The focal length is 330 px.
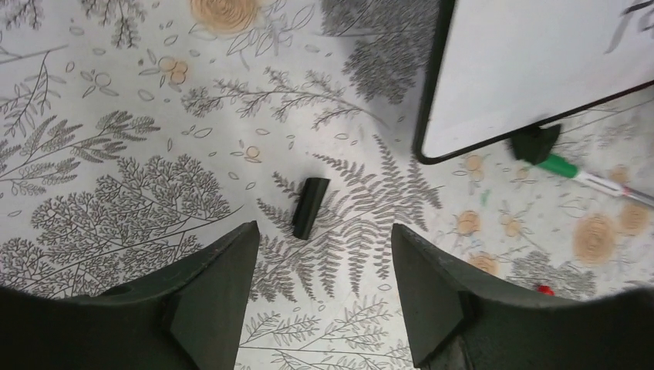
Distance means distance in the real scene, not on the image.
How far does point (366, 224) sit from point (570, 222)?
169mm

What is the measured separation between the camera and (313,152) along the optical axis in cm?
21.7

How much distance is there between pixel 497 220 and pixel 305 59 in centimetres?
18.0

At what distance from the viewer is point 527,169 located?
250mm

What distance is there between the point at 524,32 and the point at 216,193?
0.186 m

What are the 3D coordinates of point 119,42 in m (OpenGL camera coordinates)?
(-0.122, 0.085, -0.191)

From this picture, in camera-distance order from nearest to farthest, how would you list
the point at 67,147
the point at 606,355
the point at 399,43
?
the point at 606,355, the point at 67,147, the point at 399,43

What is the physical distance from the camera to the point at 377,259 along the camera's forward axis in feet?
0.756

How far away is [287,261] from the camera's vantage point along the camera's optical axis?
21.8 cm

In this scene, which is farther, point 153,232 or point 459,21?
point 153,232

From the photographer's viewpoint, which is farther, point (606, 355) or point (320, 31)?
point (320, 31)

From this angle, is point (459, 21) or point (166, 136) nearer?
point (459, 21)

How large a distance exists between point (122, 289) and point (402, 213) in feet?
0.614

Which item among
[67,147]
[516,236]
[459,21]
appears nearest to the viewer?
[459,21]

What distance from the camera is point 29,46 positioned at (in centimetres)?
18.3

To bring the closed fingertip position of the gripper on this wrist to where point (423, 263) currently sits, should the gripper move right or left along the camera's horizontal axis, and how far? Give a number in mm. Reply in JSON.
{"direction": "right", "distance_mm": 31}

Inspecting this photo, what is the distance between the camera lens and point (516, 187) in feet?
0.816

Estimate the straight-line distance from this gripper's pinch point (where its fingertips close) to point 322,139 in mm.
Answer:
86

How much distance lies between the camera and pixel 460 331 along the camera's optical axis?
0.239 feet

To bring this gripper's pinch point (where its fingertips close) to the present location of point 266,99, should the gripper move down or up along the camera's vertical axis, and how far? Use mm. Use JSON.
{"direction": "up", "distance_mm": 75}

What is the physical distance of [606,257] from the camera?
0.269m

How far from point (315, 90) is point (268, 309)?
14.7 cm

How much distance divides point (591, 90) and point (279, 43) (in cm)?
20.7

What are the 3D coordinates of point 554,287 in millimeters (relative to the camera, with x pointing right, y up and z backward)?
(179, -79, -261)

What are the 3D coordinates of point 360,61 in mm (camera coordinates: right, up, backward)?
(21, 85, -220)

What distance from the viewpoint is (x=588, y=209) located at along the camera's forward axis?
26.3cm

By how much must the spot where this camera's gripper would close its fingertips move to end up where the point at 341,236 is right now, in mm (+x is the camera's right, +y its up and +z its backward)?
(11, -14, -75)
